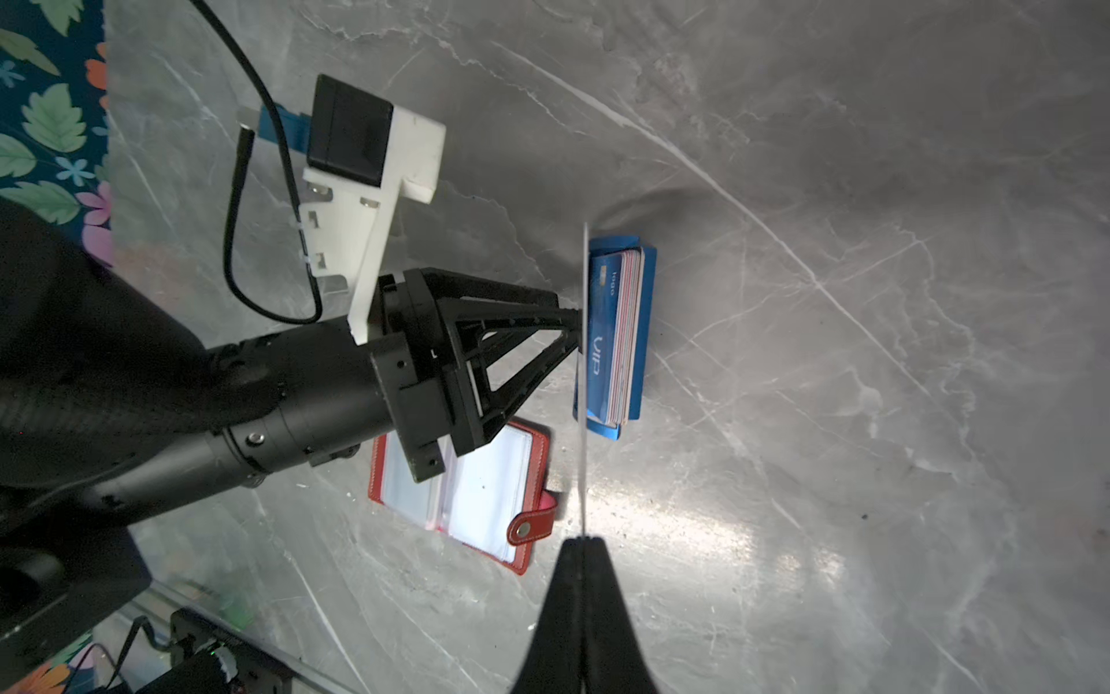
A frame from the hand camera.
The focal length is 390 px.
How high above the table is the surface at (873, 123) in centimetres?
0.0 cm.
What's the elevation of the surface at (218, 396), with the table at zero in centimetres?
15.9 cm.
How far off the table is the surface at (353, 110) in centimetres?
14.2 cm.
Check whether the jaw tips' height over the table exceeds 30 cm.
No.
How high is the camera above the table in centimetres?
25.2 cm.
